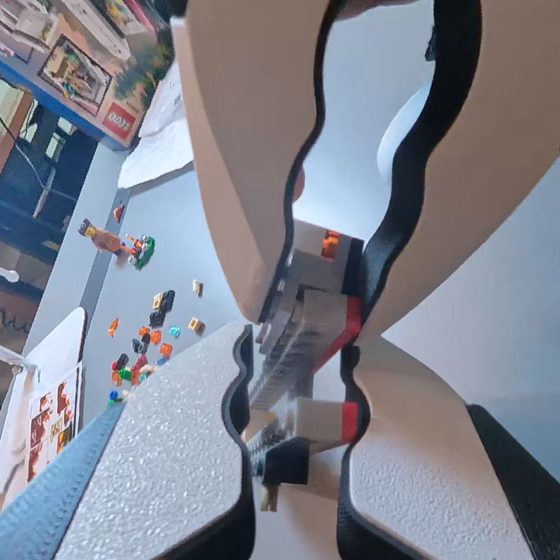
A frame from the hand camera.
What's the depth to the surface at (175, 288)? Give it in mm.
359

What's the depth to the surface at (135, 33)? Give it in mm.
587

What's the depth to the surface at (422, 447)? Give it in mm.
78

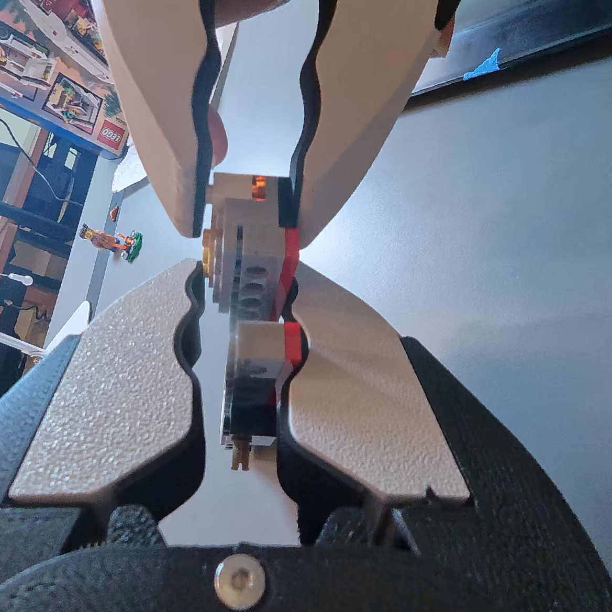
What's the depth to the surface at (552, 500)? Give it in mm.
70

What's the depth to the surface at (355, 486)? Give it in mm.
68

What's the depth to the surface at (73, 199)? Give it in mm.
2029

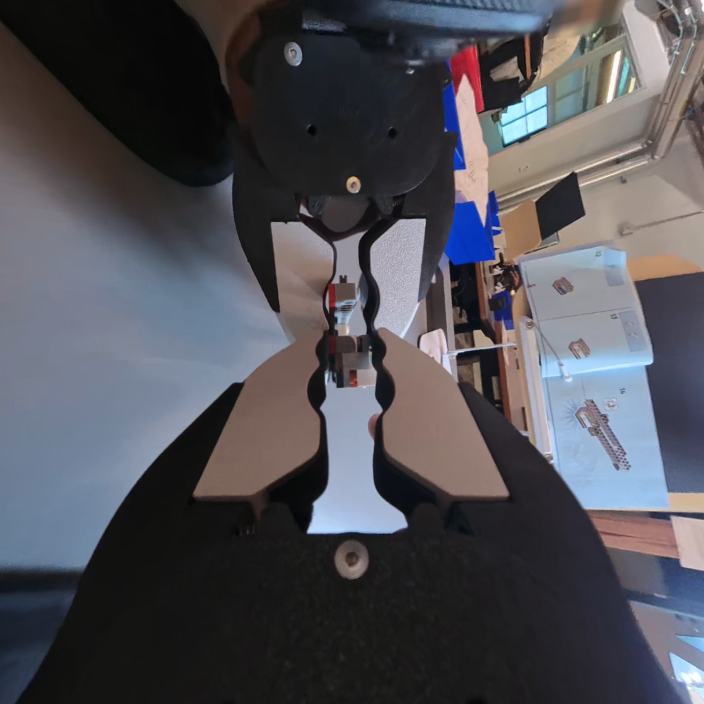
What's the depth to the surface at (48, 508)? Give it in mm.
113

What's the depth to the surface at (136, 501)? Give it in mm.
62

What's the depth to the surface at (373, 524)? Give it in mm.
303

